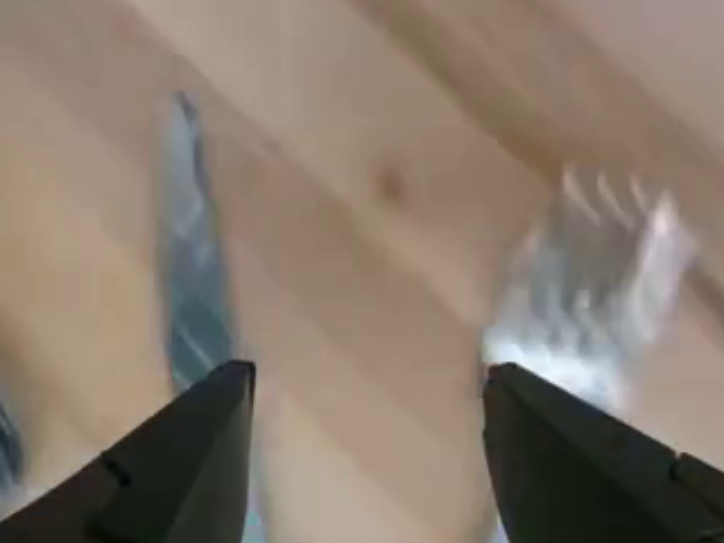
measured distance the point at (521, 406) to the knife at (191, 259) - 99 millimeters.
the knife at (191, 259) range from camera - 170 millimeters.
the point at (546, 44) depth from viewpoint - 147 millimeters.
